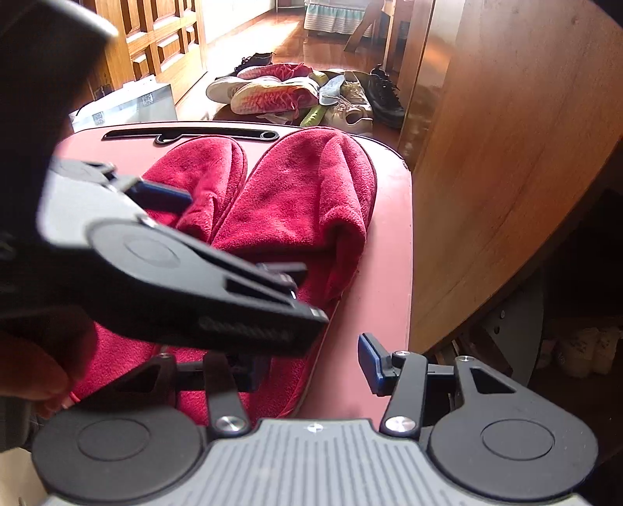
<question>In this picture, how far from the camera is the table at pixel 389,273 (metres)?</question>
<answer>0.206 metres.</answer>
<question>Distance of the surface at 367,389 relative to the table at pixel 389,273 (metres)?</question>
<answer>0.086 metres.</answer>
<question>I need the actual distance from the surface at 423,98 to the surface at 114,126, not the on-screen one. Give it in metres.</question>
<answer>0.532 metres.</answer>
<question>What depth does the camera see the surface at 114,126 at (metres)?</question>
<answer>0.341 metres.</answer>
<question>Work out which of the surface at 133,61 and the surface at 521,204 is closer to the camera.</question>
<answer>The surface at 521,204.</answer>
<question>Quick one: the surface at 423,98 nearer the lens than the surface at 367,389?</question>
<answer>No.</answer>
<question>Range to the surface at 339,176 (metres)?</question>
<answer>0.196 metres.</answer>
